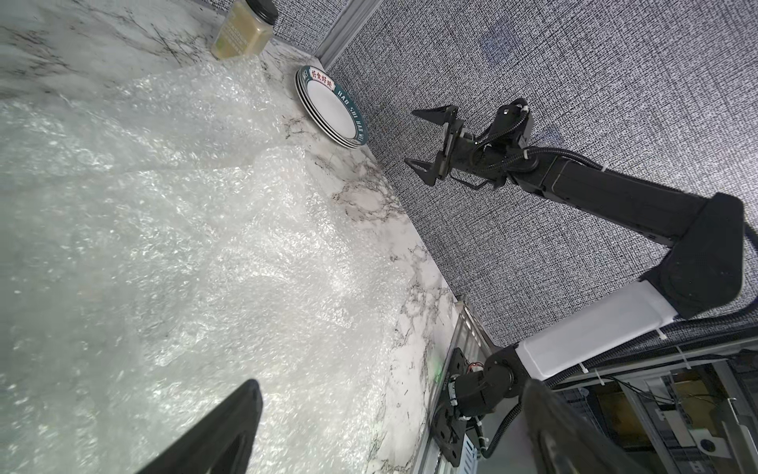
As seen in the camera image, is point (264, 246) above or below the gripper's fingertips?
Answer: Above.
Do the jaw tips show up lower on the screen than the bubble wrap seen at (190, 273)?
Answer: Yes.
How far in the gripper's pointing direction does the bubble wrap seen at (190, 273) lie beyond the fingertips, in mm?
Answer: ~141 mm.
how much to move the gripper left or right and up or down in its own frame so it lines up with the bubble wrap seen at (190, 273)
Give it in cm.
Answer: Left: 17.8 cm, down: 4.8 cm.
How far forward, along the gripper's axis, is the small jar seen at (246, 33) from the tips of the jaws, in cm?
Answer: ~37.6 cm.
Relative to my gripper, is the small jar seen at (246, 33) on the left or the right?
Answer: Left.
